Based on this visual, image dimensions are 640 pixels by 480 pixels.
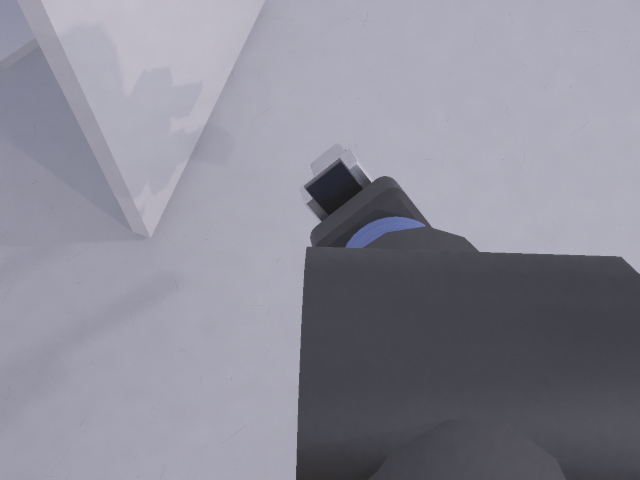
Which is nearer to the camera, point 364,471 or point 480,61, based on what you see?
point 364,471

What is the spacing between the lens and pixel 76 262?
615 millimetres

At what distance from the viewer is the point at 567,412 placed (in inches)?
9.18

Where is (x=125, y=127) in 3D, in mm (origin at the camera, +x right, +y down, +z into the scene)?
(-115, -67, 507)

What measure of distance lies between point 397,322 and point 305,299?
2.7 centimetres

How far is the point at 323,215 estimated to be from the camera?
422 mm

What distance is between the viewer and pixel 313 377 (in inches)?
9.26

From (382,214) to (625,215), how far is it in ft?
1.029

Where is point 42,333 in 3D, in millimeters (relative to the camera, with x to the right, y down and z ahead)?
(-193, 65, 594)

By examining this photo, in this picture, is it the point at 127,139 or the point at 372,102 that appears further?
the point at 372,102

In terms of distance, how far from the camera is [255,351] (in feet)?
1.937

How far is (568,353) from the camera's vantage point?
0.238 m

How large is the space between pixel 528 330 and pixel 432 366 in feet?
0.097

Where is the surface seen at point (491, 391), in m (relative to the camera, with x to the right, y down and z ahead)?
(0.047, 0.042, 0.234)

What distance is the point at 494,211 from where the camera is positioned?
632 mm

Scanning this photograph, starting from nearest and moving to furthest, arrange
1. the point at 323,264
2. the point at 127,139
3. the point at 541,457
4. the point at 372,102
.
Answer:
the point at 541,457, the point at 323,264, the point at 127,139, the point at 372,102

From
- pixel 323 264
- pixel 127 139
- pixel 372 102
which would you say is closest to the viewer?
pixel 323 264

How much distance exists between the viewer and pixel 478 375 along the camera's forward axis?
0.236 meters

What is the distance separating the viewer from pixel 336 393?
0.766 feet

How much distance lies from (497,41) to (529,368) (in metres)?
0.501

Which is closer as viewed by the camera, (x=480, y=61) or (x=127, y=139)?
(x=127, y=139)
